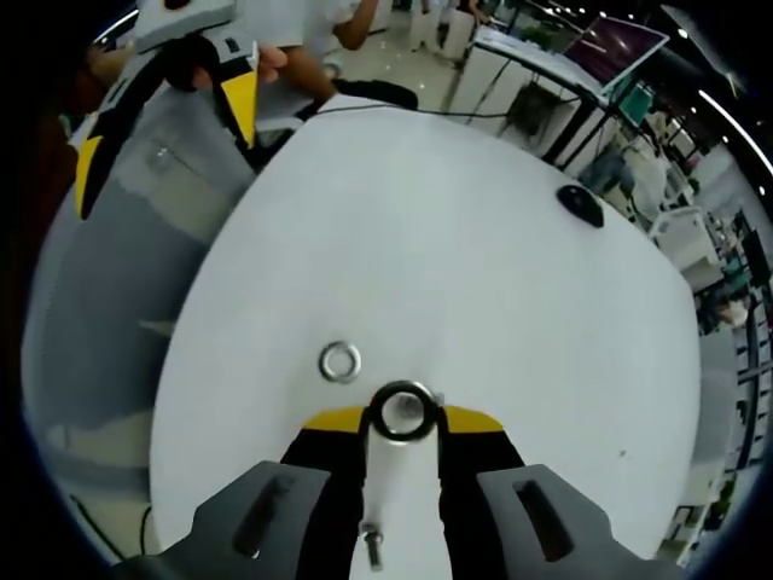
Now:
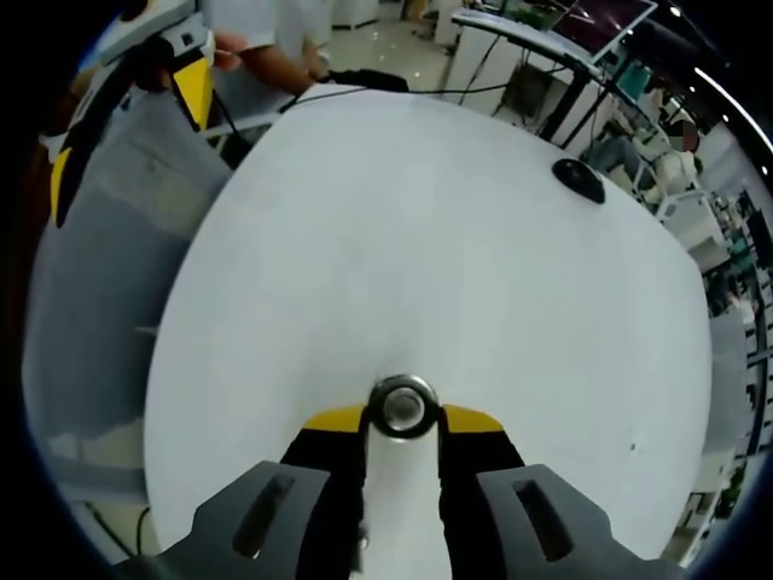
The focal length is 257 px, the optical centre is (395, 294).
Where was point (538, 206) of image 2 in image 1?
[541, 228]
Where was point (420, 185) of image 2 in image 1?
[436, 205]
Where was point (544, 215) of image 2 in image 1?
[546, 238]
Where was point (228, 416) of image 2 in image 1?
[246, 416]
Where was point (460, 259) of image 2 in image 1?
[471, 276]
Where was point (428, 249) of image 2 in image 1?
[442, 266]
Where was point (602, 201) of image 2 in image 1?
[601, 225]
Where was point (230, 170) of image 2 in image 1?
[253, 175]
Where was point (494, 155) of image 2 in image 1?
[503, 178]
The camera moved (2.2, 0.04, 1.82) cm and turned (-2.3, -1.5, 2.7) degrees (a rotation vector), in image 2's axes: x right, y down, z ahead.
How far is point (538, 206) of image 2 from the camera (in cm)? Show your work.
Same point in image 1: (541, 228)
Lens distortion: too large to triangulate
Depth ≈ 27.1 cm
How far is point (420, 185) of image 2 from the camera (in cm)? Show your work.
Same point in image 1: (436, 205)
Lens distortion: too large to triangulate
Depth ≈ 25.7 cm
